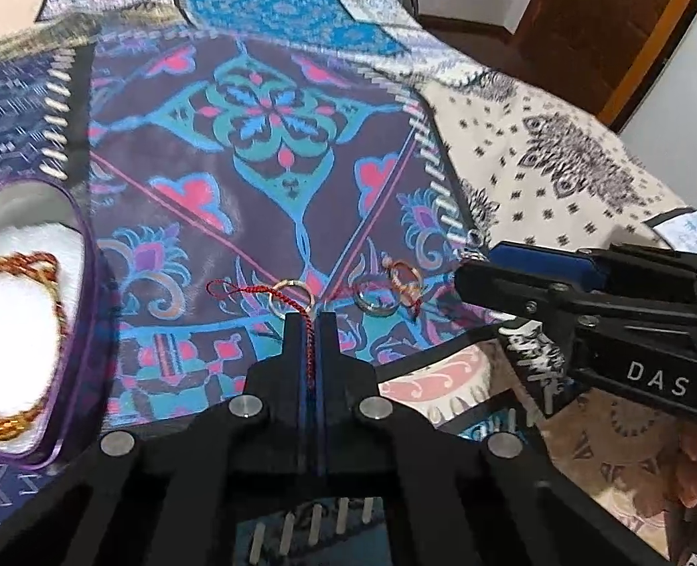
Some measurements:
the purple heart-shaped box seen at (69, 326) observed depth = 4.1 inches
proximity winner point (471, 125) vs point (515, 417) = point (515, 417)
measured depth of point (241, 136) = 7.0 inches
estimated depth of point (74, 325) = 3.9 inches
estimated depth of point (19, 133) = 5.6 inches
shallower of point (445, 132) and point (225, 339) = point (225, 339)
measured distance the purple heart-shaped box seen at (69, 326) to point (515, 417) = 7.0 inches
